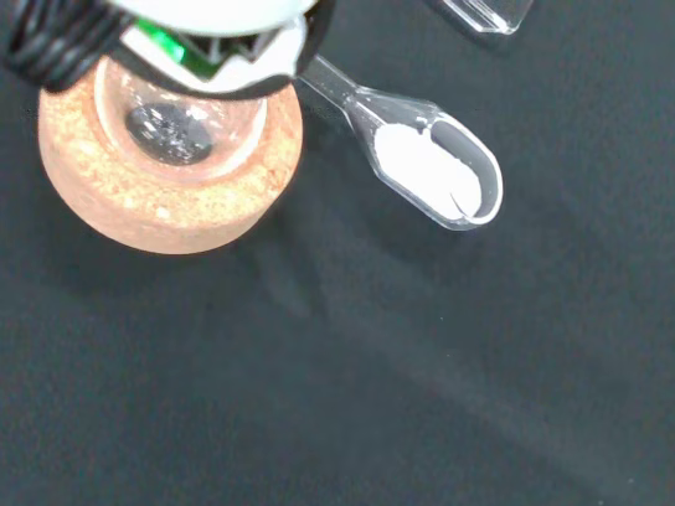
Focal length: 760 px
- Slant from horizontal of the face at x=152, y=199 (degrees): 3
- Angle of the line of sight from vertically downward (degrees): 29
